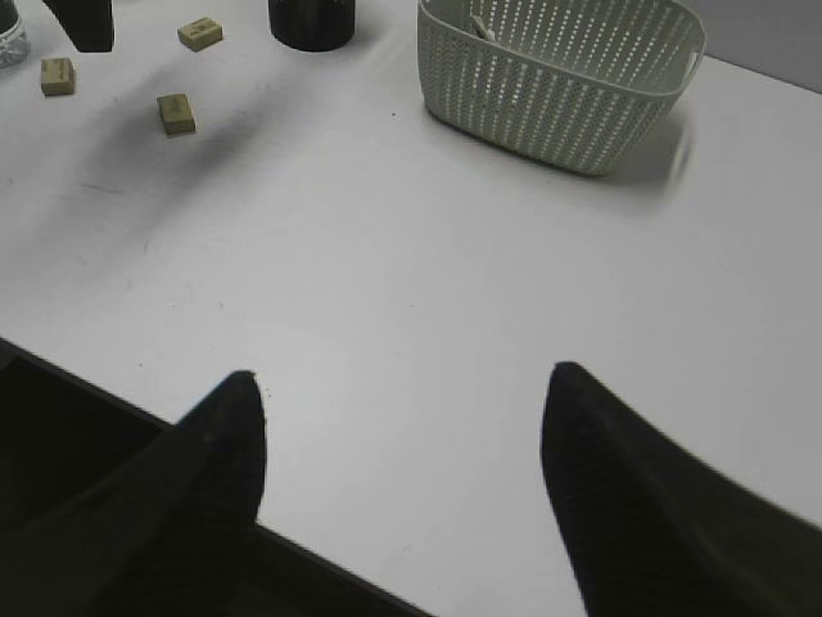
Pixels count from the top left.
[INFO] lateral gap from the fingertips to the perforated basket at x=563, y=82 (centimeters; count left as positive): -11.3
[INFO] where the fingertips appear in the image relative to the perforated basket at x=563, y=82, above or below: below
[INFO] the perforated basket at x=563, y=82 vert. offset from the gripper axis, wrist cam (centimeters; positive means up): 2.0
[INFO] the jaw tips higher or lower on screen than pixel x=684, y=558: higher
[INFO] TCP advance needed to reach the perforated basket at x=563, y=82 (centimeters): 34.8
